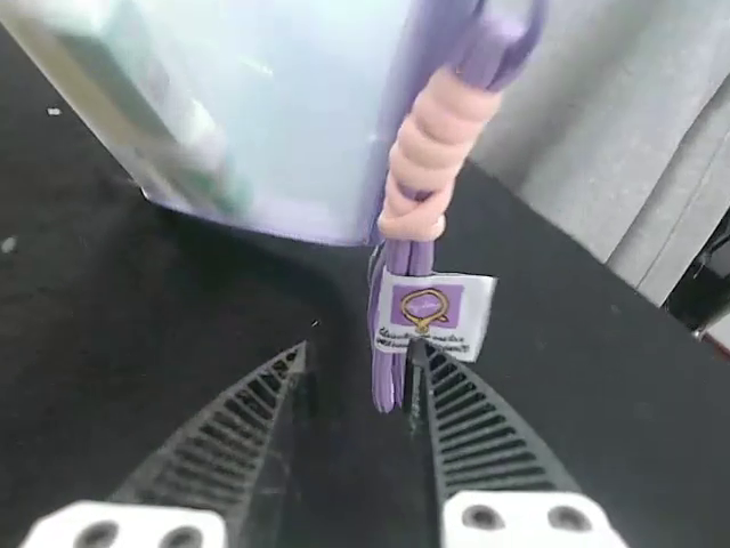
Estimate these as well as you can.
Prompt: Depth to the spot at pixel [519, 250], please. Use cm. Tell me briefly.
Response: The depth is 36.1 cm.

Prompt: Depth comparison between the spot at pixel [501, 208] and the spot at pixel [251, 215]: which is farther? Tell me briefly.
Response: The spot at pixel [501, 208] is deeper.

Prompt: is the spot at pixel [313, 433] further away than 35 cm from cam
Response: no

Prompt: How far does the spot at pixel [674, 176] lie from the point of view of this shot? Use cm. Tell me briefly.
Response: About 55.6 cm.

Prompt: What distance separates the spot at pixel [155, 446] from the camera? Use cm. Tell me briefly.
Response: Looks like 20.2 cm.

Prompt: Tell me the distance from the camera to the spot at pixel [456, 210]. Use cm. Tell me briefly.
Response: Approximately 36.9 cm.

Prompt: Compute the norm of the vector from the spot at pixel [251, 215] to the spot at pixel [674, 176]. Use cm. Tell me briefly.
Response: About 51.8 cm, straight-line.

